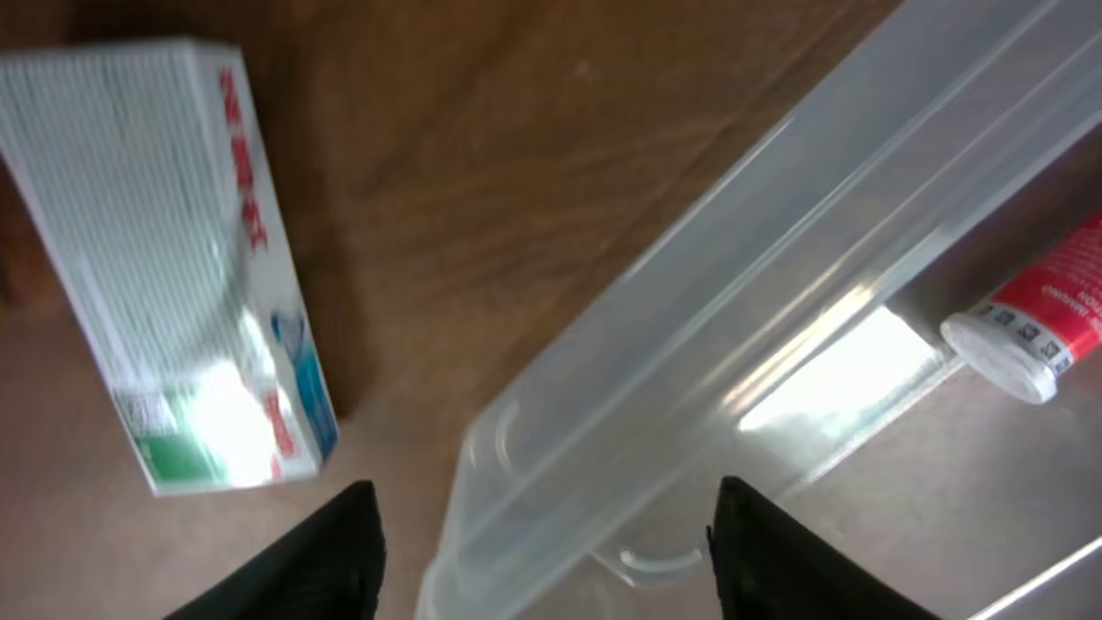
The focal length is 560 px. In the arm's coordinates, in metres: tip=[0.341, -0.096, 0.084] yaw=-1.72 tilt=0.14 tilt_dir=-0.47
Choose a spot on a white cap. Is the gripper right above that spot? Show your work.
White cap: at (985, 345)
Where the gripper would land: (538, 321)
Offset right in the image ≈ 0.134 m
Offset up in the image ≈ 0.000 m
Image right, in the arm's axes = (cos(yaw), sin(yaw)) = (cos(-1.72), sin(-1.72)) = (-0.149, -0.989)
Image up, in the arm's axes = (-sin(yaw), cos(yaw)) = (0.989, -0.149)
Move = offset right · image right + offset up · image up = 0.134 · (-0.149, -0.989) + 0.000 · (0.989, -0.149) = (-0.020, -0.133) m
New position = tip + move = (0.341, -0.096) + (-0.020, -0.133) = (0.321, -0.229) m
Distance to move = √((-0.020)² + (-0.133)²) = 0.134 m
Lined up (within 0.02 m)? 0.134 ≥ 0.02, so no
